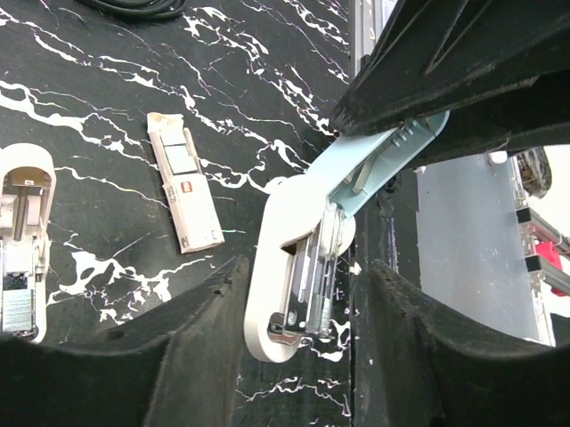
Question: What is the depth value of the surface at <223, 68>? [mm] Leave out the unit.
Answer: 376

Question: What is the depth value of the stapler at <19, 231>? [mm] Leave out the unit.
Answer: 209

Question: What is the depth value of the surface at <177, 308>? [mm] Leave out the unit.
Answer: 95

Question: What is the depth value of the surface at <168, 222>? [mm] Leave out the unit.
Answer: 294

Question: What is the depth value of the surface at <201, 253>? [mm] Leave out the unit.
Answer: 303

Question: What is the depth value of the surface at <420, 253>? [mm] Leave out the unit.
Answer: 498

